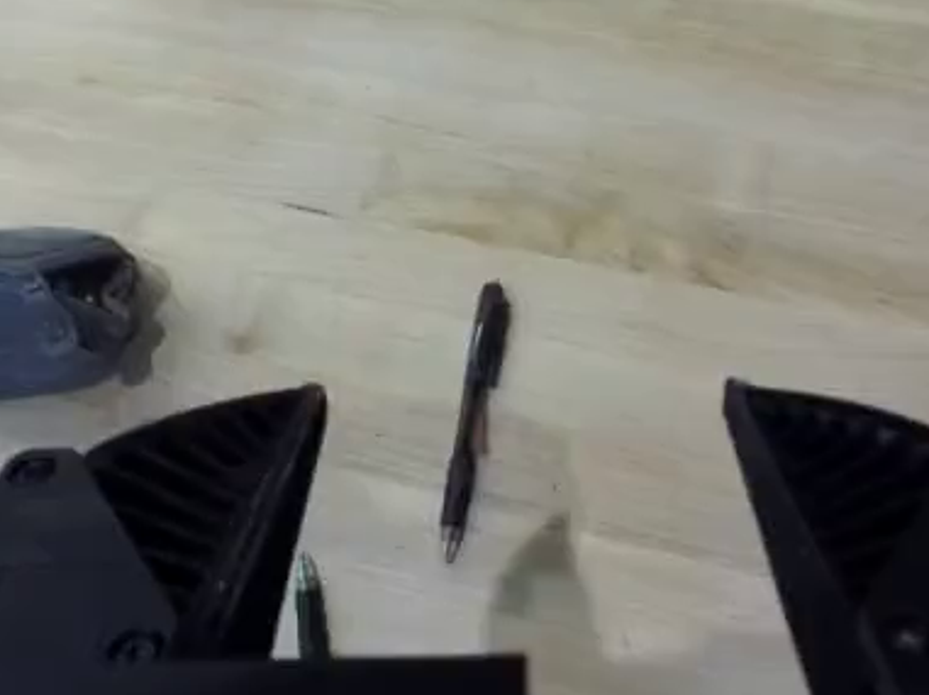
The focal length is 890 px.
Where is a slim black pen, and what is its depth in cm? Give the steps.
Position in the image: (493, 310)
Edges: (450, 562), (498, 283)
Size in the image = sqrt((498 - 450)**2 + (562 - 283)**2) = 283 px
True size ~ 14.3 cm
Distance = focal length * true size / size in the image = 890 * 14.3 / 283 = 45.0 cm
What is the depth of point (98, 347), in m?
0.45
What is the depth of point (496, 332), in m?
0.46
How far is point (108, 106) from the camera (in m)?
0.54
